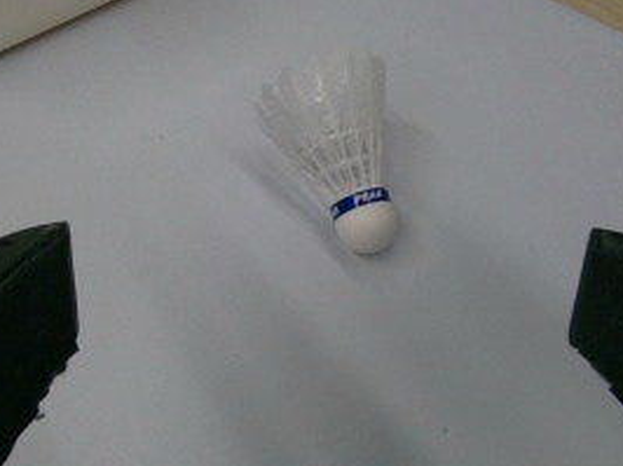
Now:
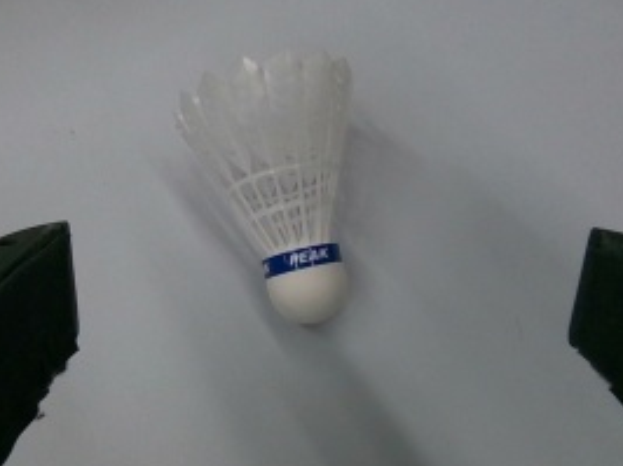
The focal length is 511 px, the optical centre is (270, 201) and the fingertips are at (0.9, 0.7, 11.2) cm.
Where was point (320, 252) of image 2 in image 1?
[375, 193]
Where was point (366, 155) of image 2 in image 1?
[399, 139]
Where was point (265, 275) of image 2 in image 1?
[334, 217]
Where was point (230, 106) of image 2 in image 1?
[304, 89]
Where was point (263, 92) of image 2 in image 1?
[327, 78]
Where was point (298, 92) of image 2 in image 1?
[352, 77]
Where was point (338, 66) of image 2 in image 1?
[377, 62]
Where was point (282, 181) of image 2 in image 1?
[345, 142]
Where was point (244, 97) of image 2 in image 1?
[314, 82]
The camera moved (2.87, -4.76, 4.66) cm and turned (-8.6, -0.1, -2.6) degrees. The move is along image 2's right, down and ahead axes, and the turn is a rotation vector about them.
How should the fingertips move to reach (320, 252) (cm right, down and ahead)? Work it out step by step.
Same point in image 1: (375, 193)
Lens distortion: small
Without the rotation = (375, 193) rotated by (8.6, 0.1, 2.6) degrees = (379, 120)
Parallax in y = 120 - 252 = -132 px
Pixels from centre = 120 - 201 = -81 px
Depth = (focal length × move down - pixels from centre × move ahead) / parallax = (511 × (-4.76) - (-81) × 4.66) / (-132) = (-2432.36 - (-377.46)) / (-132) = -2054.9 / (-132) = 15.6 cm
Right of the camera = (x - centre x) × depth / focal length = (320 - 270) × 15.6 / 511 = 1.5 cm
Down from the camera = (y - centre y) × depth / focal length = (252 - 201) × 15.6 / 511 = 1.6 cm
From the fingertips = (right, down, depth) - fingertips = (1.5, 1.6, 15.6) - (0.9, 0.7, 11.2) = (0.6, 0.9, 4.4) cm
If I closed now, would that point be between the fingertips? no
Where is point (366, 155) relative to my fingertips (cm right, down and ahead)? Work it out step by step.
Same point in image 1: (399, 139)
Lens distortion: small
Without the rotation = (399, 139) rotated by (8.6, 0.1, 2.6) degrees = (408, 65)
Parallax in y = 65 - 155 = -90 px
Pixels from centre = 65 - 201 = -136 px
Depth = (focal length × move down - pixels from centre × move ahead) / parallax = (511 × (-4.76) - (-136) × 4.66) / (-90) = (-2432.36 - (-633.76)) / (-90) = -1798.6 / (-90) = 20.0 cm
Right of the camera = (x - centre x) × depth / focal length = (366 - 270) × 20.0 / 511 = 3.8 cm
Down from the camera = (y - centre y) × depth / focal length = (155 - 201) × 20.0 / 511 = -1.8 cm
From the fingertips = (right, down, depth) - fingertips = (3.8, -1.8, 20.0) - (0.9, 0.7, 11.2) = (2.9, -2.5, 8.8) cm
If I closed now, would that point be between the fingertips? no
